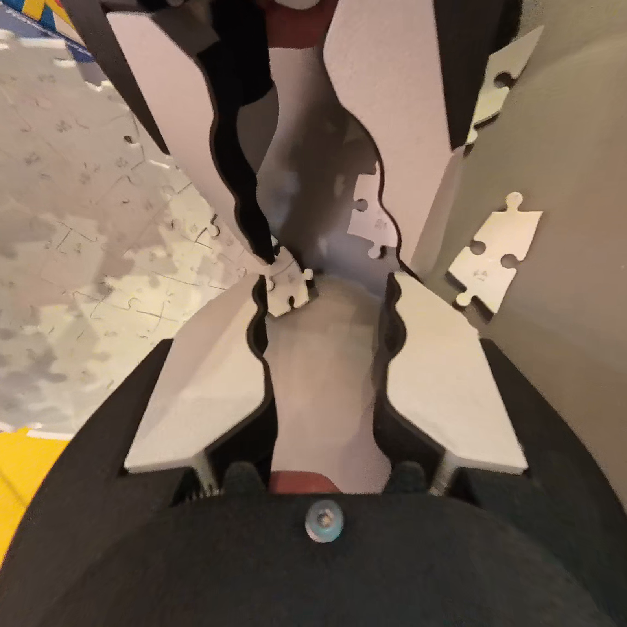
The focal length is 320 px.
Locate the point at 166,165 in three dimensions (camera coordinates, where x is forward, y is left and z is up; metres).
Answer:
(0.155, 0.072, 0.073)

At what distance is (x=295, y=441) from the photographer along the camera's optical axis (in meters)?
0.183

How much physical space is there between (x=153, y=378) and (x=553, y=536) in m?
0.085

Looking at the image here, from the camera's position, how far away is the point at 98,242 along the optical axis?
160 mm

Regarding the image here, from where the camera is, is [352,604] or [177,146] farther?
[177,146]

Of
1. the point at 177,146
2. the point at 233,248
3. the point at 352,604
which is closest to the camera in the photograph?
the point at 352,604

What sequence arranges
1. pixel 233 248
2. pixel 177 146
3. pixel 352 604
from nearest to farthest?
pixel 352 604
pixel 177 146
pixel 233 248

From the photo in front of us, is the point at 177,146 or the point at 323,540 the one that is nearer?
the point at 323,540

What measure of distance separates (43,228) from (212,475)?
142 mm

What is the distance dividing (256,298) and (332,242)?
5.9 centimetres

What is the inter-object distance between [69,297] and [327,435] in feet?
0.473

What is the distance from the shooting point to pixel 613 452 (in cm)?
11.7

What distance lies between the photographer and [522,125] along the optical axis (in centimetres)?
11.1

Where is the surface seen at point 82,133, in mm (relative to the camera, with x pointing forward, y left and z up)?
(130, 93, 73)

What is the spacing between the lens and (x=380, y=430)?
0.075 metres

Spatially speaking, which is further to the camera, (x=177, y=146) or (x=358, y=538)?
(x=177, y=146)

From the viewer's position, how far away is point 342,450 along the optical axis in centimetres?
17.0

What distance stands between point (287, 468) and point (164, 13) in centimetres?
20.0

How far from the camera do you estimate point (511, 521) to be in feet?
0.172

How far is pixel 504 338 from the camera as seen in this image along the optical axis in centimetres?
12.6

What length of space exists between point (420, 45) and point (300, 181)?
9.7 cm

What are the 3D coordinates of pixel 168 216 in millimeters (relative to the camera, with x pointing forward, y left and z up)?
(171, 77, 52)

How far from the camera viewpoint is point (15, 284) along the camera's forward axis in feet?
0.459
